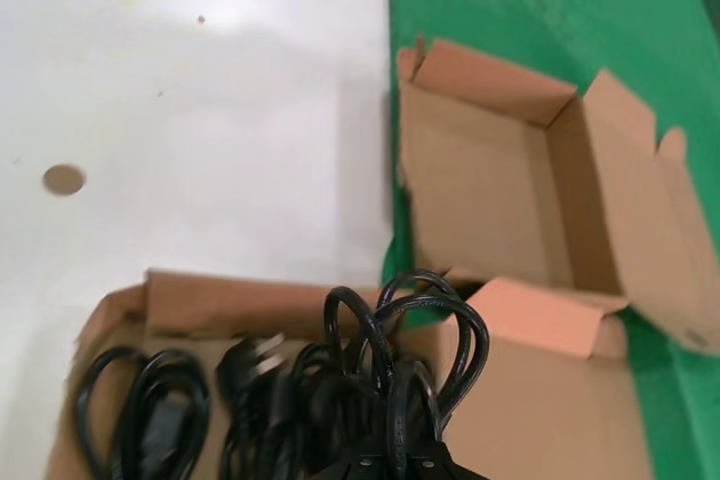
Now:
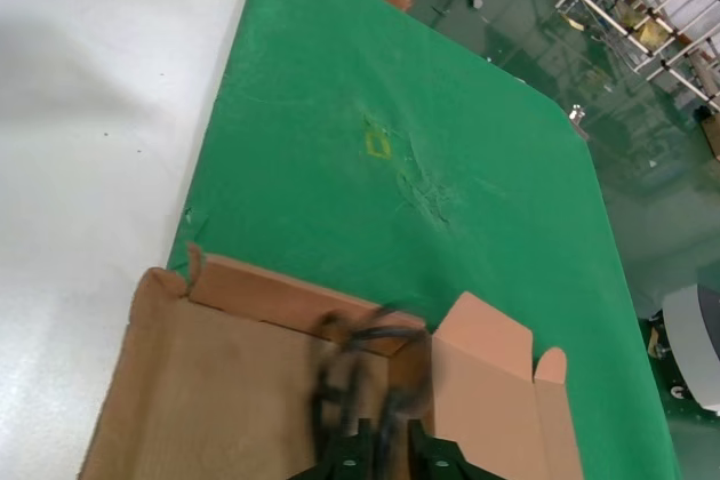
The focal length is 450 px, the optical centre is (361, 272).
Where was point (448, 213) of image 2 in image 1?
[572, 34]
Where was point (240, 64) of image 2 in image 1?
out of view
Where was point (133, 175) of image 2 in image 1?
[354, 12]
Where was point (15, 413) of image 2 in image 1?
[337, 142]
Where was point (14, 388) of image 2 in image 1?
[332, 130]
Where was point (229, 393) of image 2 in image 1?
[449, 140]
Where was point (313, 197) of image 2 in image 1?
[471, 24]
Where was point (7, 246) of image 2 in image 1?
[302, 54]
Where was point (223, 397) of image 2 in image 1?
[446, 142]
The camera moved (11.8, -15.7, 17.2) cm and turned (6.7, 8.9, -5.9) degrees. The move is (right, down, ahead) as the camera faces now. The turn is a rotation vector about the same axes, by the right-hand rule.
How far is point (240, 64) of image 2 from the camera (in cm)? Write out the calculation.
Match in image 1: out of view, so can't triangulate
Depth ≈ 45.3 cm
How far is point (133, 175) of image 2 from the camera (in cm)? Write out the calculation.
Match in image 1: (354, 12)
Lens distortion: small
Without the rotation = (354, 12) rotated by (-6.7, -8.9, 5.9) degrees = (309, 73)
Disparity in x = 309 - 133 = 176 px
Pixels from centre = 309 - 361 = -52 px
Depth = (focal length * move right - pixels from centre * move ahead) / disparity = (450 * 11.8 - (-52) * 17.2) / 176 = (5310 - (-894.4)) / 176 = 6204.4 / 176 = 35.3 cm
